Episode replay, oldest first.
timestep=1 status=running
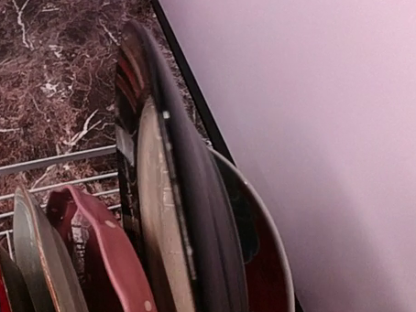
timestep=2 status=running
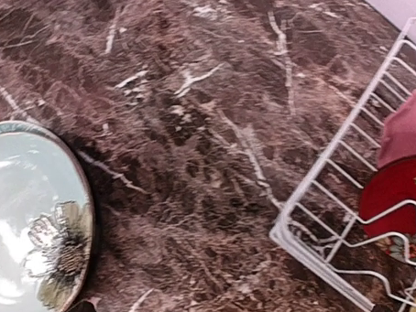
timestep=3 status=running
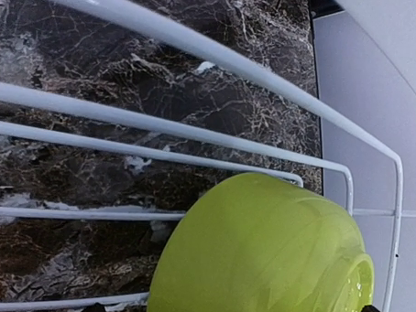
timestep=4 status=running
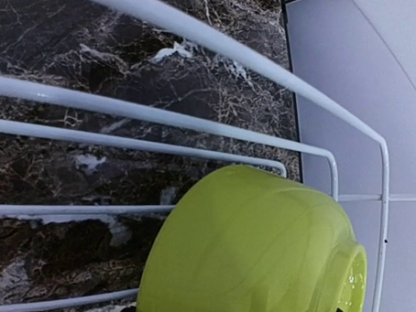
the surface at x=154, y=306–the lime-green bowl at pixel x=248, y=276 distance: 1 in
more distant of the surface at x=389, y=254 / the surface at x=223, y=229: The surface at x=389, y=254
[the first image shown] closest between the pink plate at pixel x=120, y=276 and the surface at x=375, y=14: The pink plate at pixel x=120, y=276
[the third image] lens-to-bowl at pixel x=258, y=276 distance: 3 in
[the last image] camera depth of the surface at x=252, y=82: 8 in
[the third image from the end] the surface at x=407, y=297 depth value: 11 in
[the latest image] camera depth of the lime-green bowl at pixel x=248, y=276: 3 in
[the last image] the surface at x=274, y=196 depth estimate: 4 in
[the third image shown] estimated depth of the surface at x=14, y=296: 4 in
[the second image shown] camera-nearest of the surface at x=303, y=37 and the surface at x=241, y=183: The surface at x=241, y=183
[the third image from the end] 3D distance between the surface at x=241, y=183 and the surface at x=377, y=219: 6 in
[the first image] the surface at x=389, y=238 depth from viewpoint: 10 in
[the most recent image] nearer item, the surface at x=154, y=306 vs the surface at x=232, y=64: The surface at x=154, y=306
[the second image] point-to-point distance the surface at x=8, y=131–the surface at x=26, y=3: 10 in
